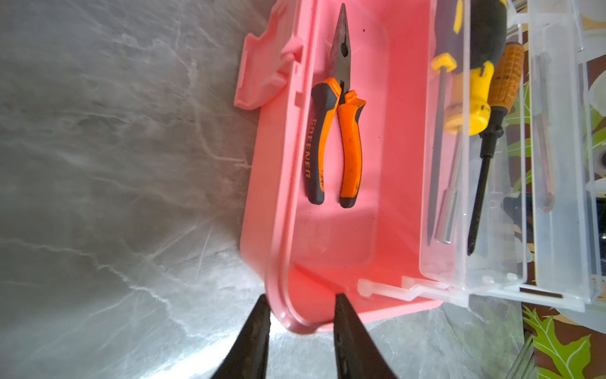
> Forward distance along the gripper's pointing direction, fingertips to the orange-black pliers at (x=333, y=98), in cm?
10.7
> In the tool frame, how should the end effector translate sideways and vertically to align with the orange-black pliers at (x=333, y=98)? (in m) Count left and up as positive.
-0.026, 0.072
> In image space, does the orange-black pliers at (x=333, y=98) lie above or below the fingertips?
above
